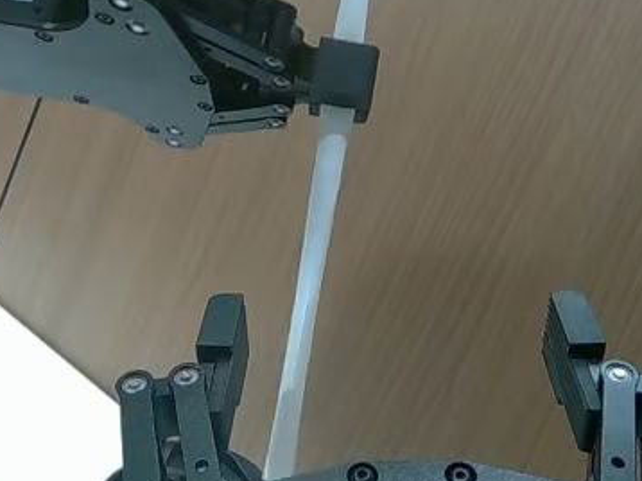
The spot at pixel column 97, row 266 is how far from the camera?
0.60 m.

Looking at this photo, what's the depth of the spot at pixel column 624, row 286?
0.39 m.

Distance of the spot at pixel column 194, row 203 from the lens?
0.55 m.

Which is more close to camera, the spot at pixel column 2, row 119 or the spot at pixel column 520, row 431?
The spot at pixel column 520, row 431.

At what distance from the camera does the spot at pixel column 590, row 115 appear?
0.41 m.

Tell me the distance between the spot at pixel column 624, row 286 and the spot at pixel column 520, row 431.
0.10 m.

